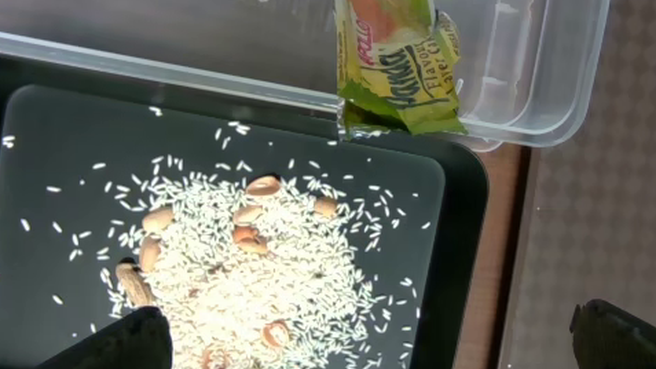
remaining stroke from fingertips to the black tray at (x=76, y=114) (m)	0.156
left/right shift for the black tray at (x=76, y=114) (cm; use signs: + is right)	-15.7
